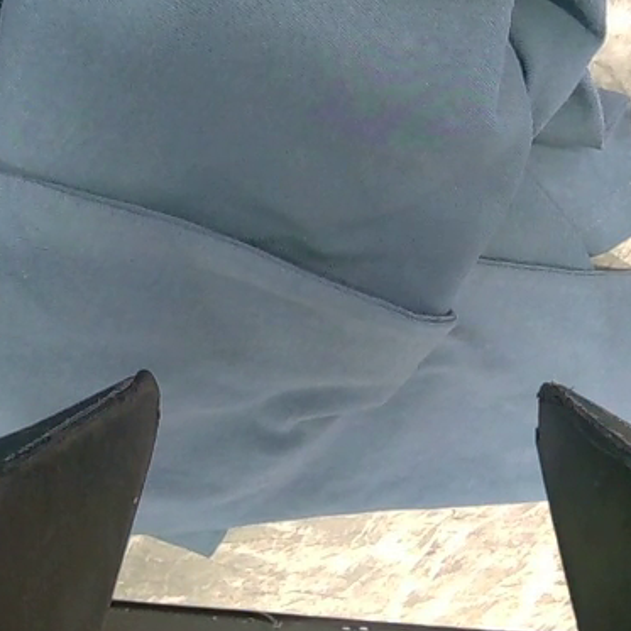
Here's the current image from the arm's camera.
Which direction, left or right, aligns the end effector with the draped blue-grey cloth at column 293, row 159?
left
How far is it, along the gripper's heading, from the fingertips to the draped blue-grey cloth at column 293, row 159? Answer in mm.
about 56mm
